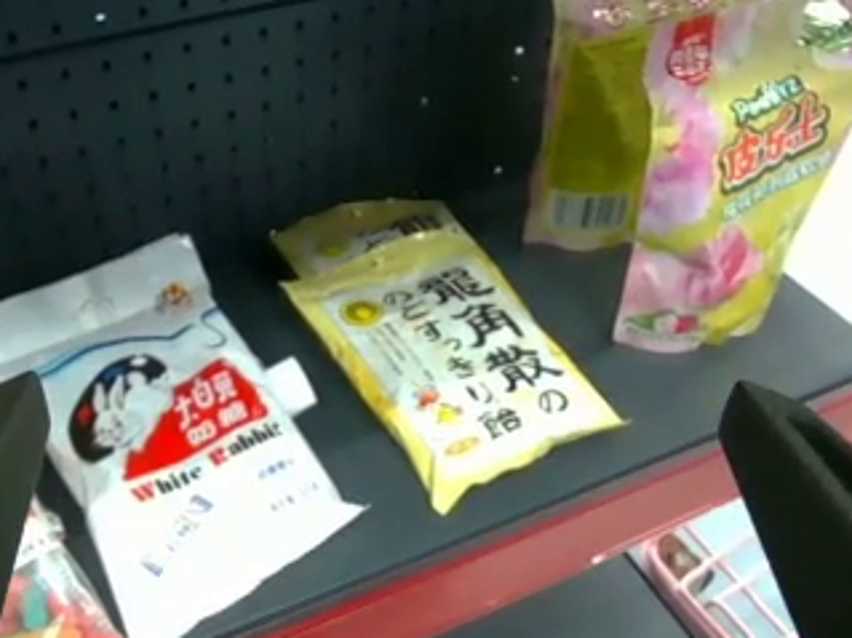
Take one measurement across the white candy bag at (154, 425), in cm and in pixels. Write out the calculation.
Physical size ≈ 12.4 cm
Opposite edges: (65, 482), (257, 361)
Apparent size = sqrt((257 - 65)^2 + (482 - 361)^2) = 227 px
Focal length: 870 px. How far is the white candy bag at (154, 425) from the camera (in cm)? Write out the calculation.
Distance from the camera = focal length * physical size / apparent size = 870 * 12.4 / 227 = 47.5 cm
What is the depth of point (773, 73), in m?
0.48
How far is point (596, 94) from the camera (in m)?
0.55
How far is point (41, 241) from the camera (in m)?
0.56
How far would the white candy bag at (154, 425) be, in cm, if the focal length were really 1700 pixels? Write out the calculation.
Distance from the camera = focal length * physical size / apparent size = 1700 * 12.4 / 227 = 92.9 cm
